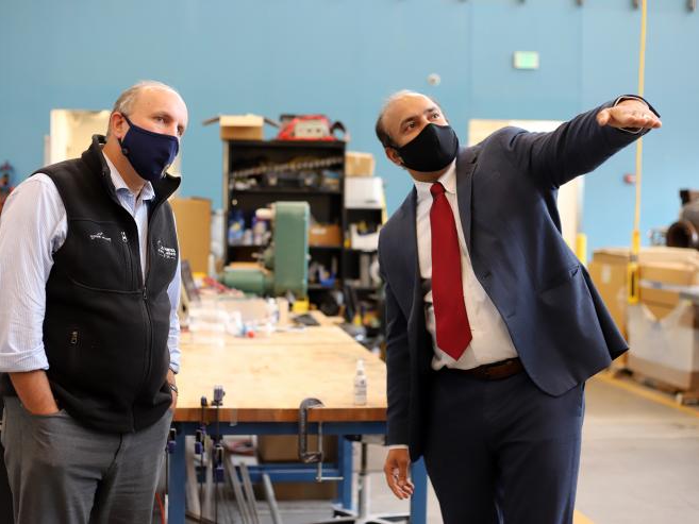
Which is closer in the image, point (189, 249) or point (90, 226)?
point (90, 226)

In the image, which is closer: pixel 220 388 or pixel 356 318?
pixel 220 388

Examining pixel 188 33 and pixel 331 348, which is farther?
pixel 188 33

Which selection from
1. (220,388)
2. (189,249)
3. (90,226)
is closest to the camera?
(90,226)

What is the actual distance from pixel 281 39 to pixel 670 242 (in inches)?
208

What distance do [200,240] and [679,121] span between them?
7.49 m

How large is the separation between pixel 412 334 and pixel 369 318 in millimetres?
5979

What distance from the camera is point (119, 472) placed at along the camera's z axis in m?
2.22

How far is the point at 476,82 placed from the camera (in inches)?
457

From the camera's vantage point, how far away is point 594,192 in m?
11.9

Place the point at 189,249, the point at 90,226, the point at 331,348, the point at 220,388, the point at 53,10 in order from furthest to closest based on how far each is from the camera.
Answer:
the point at 53,10 → the point at 189,249 → the point at 331,348 → the point at 220,388 → the point at 90,226

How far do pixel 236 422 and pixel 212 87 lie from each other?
8.59 meters

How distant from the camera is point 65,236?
2.09 meters

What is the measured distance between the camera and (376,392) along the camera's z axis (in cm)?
320

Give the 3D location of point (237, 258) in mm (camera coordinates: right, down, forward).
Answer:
(-1009, -29, 8123)

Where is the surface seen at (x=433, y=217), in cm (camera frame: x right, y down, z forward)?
(22, -12, 232)

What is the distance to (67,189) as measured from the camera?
2111 millimetres

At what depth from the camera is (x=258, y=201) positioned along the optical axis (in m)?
8.13

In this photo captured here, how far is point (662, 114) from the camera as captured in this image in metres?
11.9

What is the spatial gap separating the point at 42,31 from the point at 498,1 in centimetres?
570

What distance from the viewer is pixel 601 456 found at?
5833 millimetres

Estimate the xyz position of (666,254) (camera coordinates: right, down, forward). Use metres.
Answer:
(2.86, -0.07, 8.15)

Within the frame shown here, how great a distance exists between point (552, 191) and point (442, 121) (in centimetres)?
35
